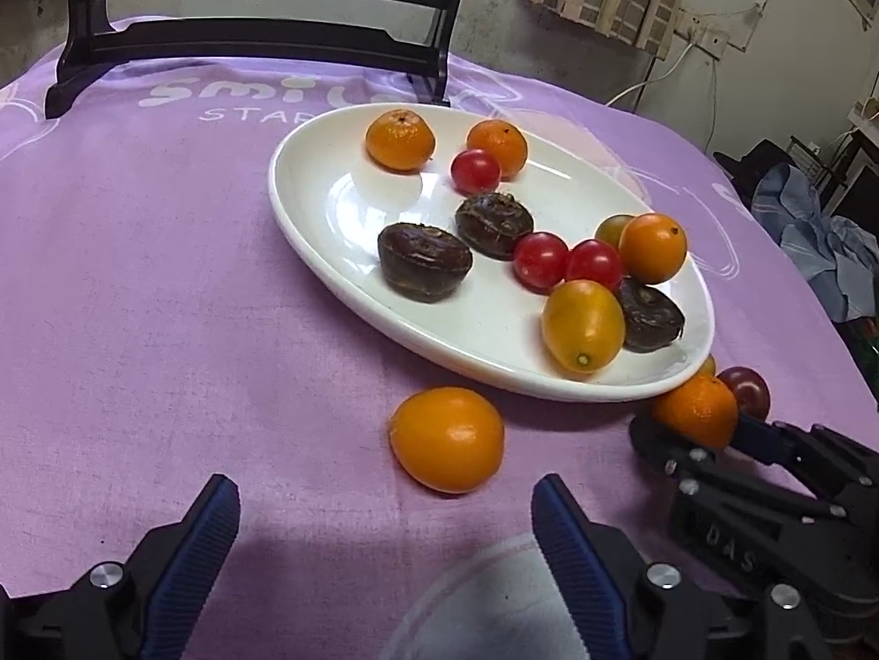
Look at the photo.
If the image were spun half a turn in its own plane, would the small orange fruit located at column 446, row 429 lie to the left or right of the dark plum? Right.
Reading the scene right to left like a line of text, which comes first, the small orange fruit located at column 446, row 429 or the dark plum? The dark plum.
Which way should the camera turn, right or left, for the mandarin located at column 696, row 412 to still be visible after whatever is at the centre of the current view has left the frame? Right.
